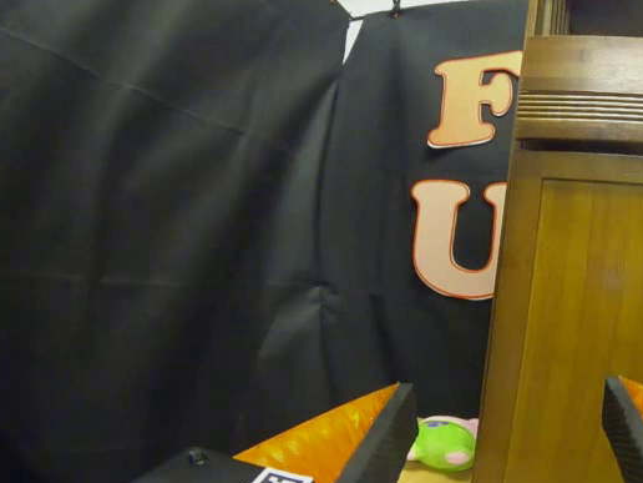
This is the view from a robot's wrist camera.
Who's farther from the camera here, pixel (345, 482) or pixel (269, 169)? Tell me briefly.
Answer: In this photo, of pixel (345, 482) and pixel (269, 169), the more distant one is pixel (269, 169).
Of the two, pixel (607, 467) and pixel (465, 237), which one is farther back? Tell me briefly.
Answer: When pixel (607, 467) and pixel (465, 237) are compared by camera distance, the farther is pixel (465, 237).
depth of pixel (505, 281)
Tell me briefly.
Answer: The depth of pixel (505, 281) is 369 mm.
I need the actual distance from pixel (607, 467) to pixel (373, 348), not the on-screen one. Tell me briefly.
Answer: The distance from pixel (607, 467) to pixel (373, 348) is 829 mm.
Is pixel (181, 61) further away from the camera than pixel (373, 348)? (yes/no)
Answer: No
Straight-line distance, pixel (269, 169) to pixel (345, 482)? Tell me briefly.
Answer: The segment joining pixel (269, 169) and pixel (345, 482) has a length of 957 mm.
